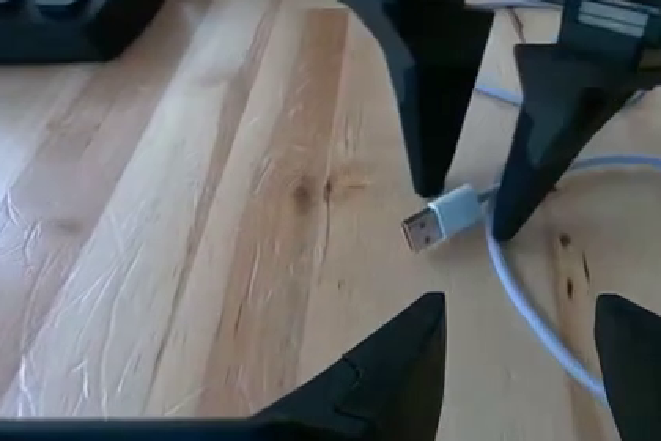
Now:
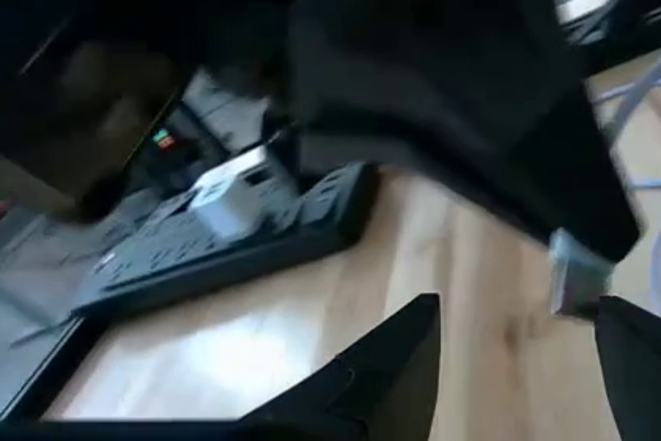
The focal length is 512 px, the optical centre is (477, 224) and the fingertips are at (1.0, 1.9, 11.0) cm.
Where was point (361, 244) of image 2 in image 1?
[120, 60]
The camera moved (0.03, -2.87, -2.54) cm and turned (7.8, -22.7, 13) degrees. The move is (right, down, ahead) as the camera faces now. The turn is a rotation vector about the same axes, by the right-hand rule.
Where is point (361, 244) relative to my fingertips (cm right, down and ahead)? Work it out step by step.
Same point in image 1: (120, 60)
Lens distortion: small
Corrected for the turn = (120, 60) rotated by (-7.8, 22.7, -13) degrees = (355, 202)
Parallax in y = 202 - 244 = -42 px
Pixels from centre = 202 - 224 = -22 px
Depth = (focal length × move down - pixels from centre × move ahead) / parallax = (512 × (-2.87) - (-22) × (-2.54)) / (-42) = (-1469.44 - 55.88) / (-42) = -1525.32 / (-42) = 36.3 cm
Right of the camera = (x - centre x) × depth / focal length = (361 - 477) × 36.3 / 512 = -8.2 cm
Down from the camera = (y - centre y) × depth / focal length = (244 - 224) × 36.3 / 512 = 1.4 cm
Offset = (right, down, depth) - fingertips = (-8.2, 1.4, 36.3) - (1.0, 1.9, 11.0) = (-9.2, -0.5, 25.3) cm
Between the fingers? no
